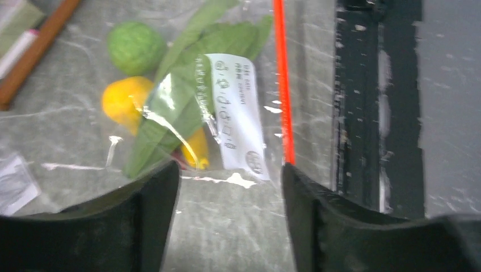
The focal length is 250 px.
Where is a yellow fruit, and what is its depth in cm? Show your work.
Position in the image: (126, 93)
Edge pixels: (116, 122), (133, 76)
Span in the image = sqrt((133 - 116)^2 + (122 - 76)^2) = 49 px
Real span: about 6.1 cm
Depth = focal length * real span / span in the image = 250 * 6.1 / 49 = 31.1 cm
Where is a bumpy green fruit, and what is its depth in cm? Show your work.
Position in the image: (135, 43)
Edge pixels: (119, 69), (149, 27)
Span in the image = sqrt((149 - 119)^2 + (69 - 27)^2) = 52 px
Real span: about 6.8 cm
Depth = focal length * real span / span in the image = 250 * 6.8 / 52 = 32.7 cm
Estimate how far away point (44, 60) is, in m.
0.41
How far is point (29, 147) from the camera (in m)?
0.38
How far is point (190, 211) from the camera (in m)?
0.34
